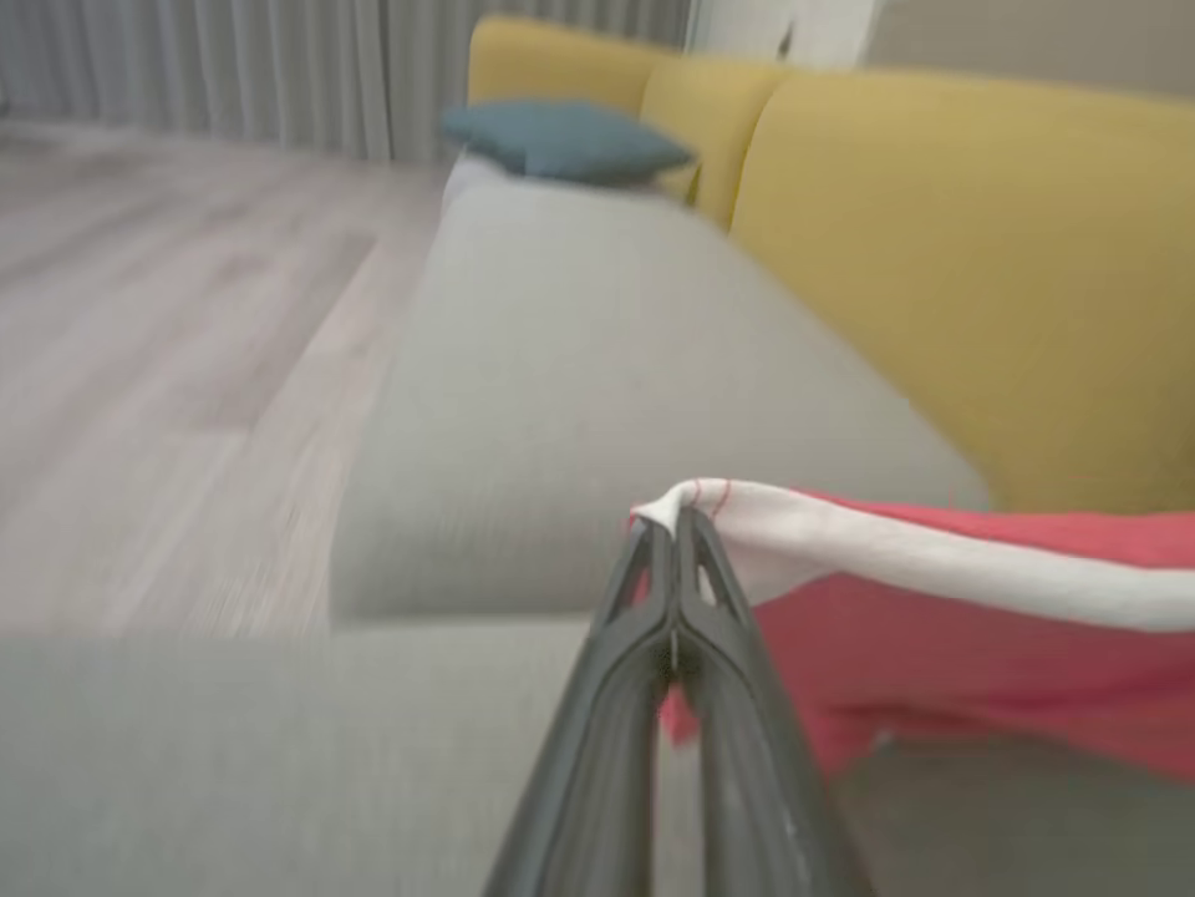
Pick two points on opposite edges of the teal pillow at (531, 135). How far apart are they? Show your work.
Actual size ≈ 59.7 cm
Edges: (442, 125), (691, 155)
Apparent size = √((691 − 442)² + (155 − 125)²) = 251 px
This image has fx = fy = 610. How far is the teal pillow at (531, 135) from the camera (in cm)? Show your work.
Depth = focal length × actual size / apparent size = 610 × 59.7 / 251 = 145.1 cm
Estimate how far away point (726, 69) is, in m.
1.488
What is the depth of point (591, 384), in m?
0.519
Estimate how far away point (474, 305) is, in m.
0.639
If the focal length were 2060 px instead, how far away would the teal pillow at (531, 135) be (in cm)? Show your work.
Depth = focal length × actual size / apparent size = 2060 × 59.7 / 251 = 490.0 cm
